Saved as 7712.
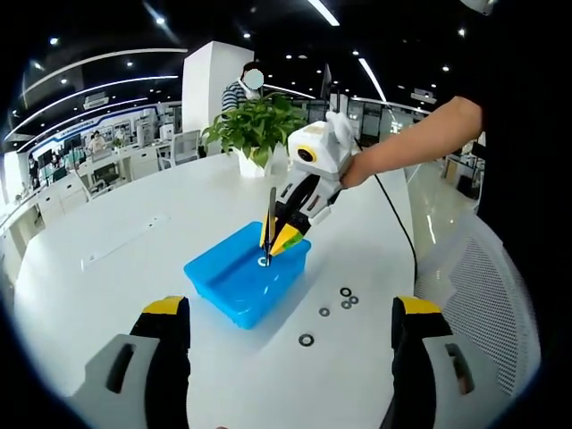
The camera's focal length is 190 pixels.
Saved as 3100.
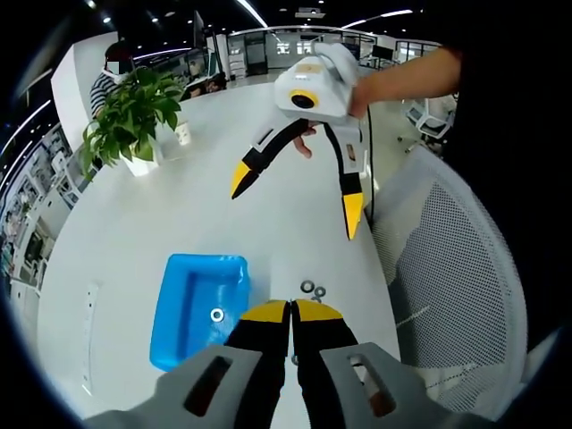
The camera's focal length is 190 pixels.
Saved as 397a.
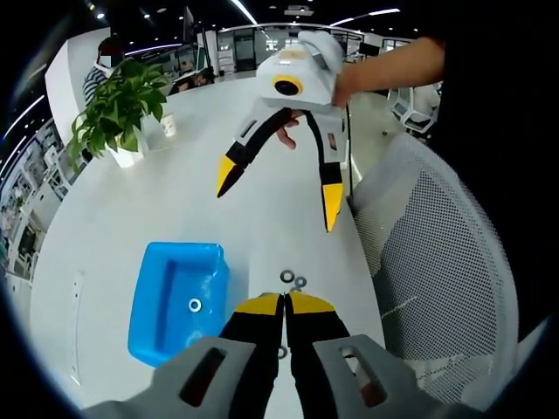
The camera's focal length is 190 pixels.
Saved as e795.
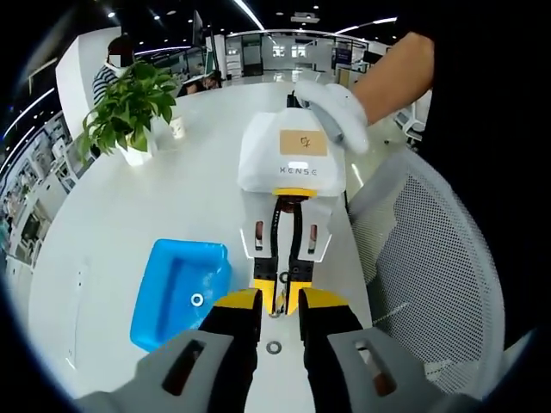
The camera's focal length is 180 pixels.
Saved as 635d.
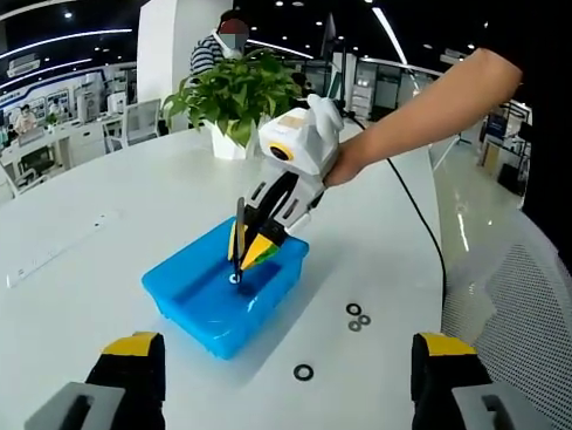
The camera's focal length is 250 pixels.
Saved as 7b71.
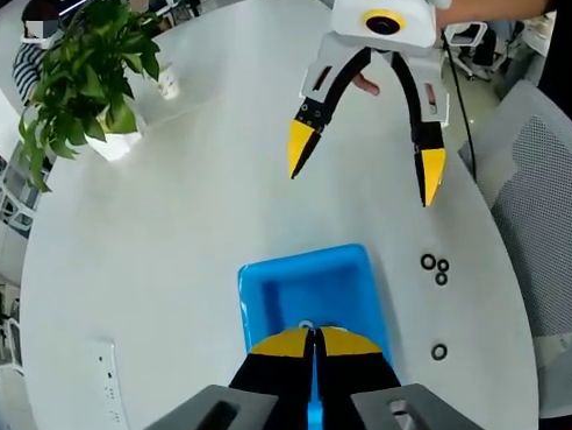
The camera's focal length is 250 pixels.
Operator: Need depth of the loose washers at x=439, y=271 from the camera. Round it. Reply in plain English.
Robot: Somewhere near 23 cm.
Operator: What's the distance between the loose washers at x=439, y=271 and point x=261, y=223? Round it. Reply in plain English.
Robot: My estimate is 22 cm.
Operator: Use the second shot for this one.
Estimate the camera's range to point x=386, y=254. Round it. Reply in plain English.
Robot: That's 29 cm.
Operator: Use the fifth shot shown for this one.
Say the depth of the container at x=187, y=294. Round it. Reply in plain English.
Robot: It's 27 cm away.
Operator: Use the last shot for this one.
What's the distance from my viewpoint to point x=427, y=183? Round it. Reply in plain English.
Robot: Close to 17 cm.
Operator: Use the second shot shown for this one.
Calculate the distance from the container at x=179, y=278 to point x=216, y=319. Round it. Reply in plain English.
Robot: Roughly 8 cm.
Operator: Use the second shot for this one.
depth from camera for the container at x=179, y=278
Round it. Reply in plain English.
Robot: Depth: 24 cm.
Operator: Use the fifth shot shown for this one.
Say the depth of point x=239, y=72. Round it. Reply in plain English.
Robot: I'd estimate 61 cm.
